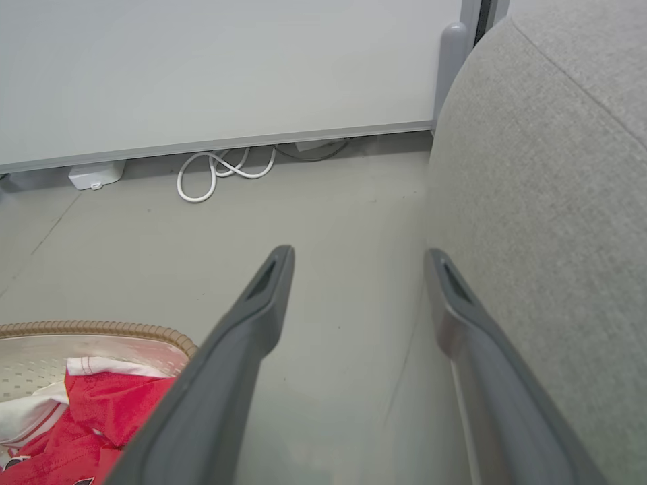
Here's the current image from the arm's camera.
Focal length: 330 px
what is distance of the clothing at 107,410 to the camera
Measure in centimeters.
I'd estimate 31.2 centimeters.
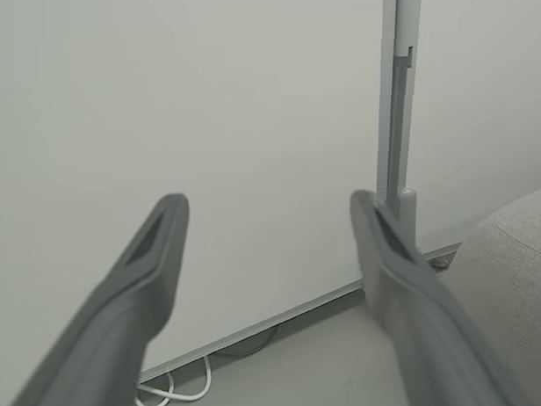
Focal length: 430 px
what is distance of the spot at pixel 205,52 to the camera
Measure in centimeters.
I'd estimate 53.7 centimeters.
